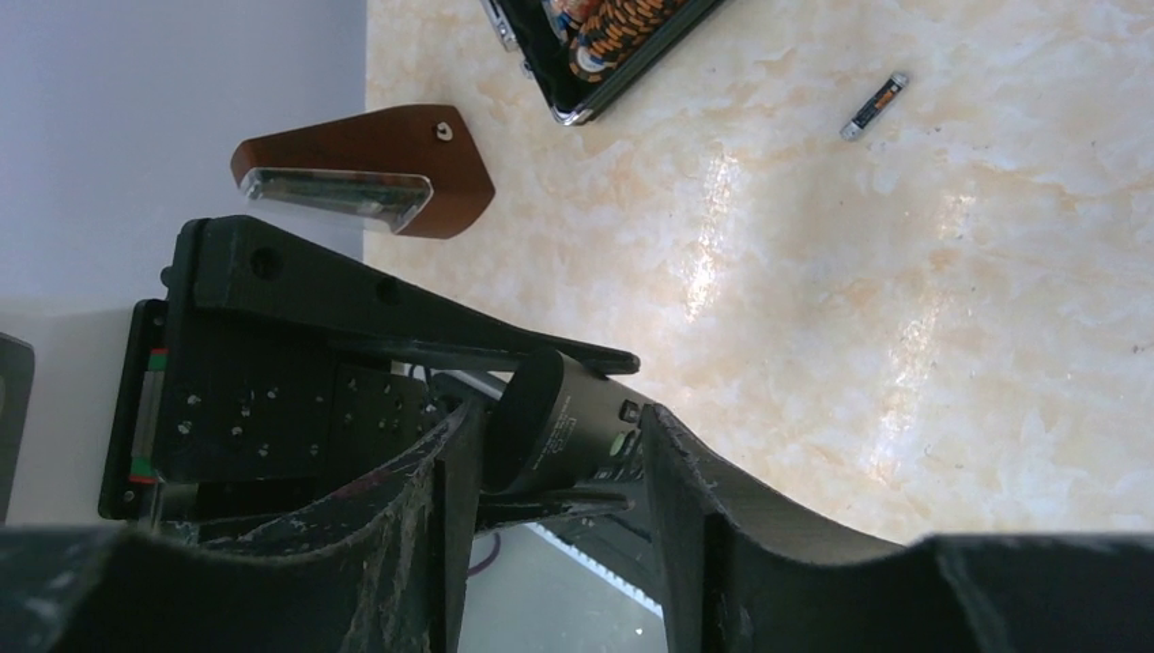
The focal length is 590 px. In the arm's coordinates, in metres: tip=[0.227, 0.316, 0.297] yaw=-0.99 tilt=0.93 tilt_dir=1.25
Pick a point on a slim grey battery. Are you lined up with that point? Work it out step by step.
Slim grey battery: pixel (900, 80)
Spot straight below the gripper: (571, 408)
Gap right in the image ≈ 0.014 m
Gap up in the image ≈ 0.126 m
Image right, in the arm's axes = (cos(yaw), sin(yaw)) = (cos(-0.99), sin(-0.99)) = (0.549, -0.836)
Image up, in the arm's axes = (-sin(yaw), cos(yaw)) = (0.836, 0.549)
Move = gap right · image right + gap up · image up = 0.014 · (0.549, -0.836) + 0.126 · (0.836, 0.549) = (0.113, 0.057) m
Target = tip + move = (0.227, 0.316) + (0.113, 0.057) = (0.340, 0.373) m
Distance to move = √(0.113² + 0.057²) = 0.127 m
Lined up (within 0.02 m)? 0.127 ≥ 0.02, so no
